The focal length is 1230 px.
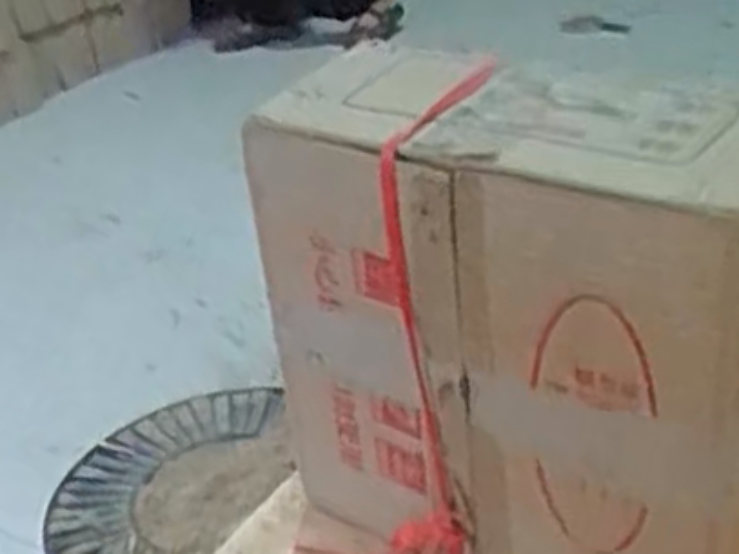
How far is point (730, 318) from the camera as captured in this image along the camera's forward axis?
1.803ft

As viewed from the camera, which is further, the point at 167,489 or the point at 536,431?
the point at 167,489

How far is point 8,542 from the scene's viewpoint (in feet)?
4.391

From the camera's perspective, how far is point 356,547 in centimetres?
75.4

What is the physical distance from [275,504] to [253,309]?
97.7 centimetres

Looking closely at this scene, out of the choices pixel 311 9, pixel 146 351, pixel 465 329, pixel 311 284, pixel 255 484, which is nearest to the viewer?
pixel 465 329

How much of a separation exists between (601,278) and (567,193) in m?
0.046

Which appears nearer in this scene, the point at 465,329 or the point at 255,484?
the point at 465,329

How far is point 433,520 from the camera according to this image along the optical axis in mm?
696

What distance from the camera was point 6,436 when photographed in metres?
1.498

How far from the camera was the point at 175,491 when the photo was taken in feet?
2.767

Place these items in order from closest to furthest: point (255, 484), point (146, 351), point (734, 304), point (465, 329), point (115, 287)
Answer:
point (734, 304)
point (465, 329)
point (255, 484)
point (146, 351)
point (115, 287)

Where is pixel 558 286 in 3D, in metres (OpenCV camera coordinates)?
(0.086, 0.004, 0.571)

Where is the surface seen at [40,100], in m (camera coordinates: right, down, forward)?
(-0.680, -0.365, 2.500)

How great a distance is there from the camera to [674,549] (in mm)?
633

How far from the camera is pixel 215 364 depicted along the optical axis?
166.3cm

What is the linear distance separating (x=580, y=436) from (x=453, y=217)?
12.8 centimetres

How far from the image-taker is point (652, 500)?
620 millimetres

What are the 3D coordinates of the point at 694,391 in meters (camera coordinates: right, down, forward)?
(0.149, 0.053, 0.578)

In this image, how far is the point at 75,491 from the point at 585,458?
0.398m

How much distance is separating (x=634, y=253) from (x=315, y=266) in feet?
0.609

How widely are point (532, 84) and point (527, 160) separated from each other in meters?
0.082

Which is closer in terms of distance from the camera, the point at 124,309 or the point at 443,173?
the point at 443,173
